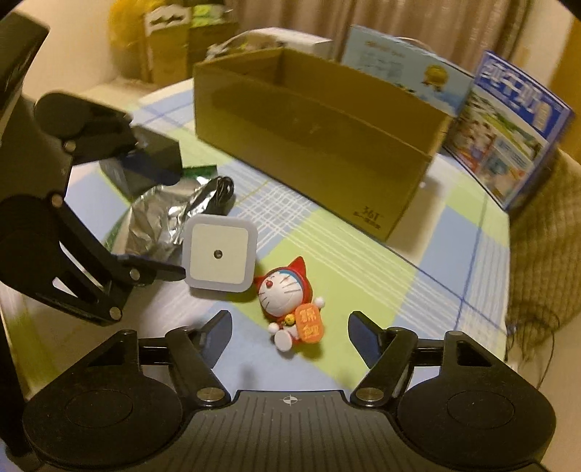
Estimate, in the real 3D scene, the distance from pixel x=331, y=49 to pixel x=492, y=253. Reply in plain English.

Pixel x=331, y=49 and pixel x=492, y=253 are 629 millimetres apart.

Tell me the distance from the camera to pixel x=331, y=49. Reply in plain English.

Judging by eye, pixel x=331, y=49 is 578 millimetres from the camera.

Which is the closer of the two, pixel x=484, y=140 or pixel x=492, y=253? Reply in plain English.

Between pixel x=484, y=140 and pixel x=492, y=253, the one closer to the camera is pixel x=492, y=253.

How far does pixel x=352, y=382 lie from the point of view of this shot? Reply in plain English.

The depth of pixel x=352, y=382 is 218 millimetres.

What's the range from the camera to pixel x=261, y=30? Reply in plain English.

The distance from the camera to pixel x=261, y=30 comes out to 527 millimetres.

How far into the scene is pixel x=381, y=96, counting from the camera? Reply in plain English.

From the viewpoint of this photo, pixel x=381, y=96 is 388 millimetres away.

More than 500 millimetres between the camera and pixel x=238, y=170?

no

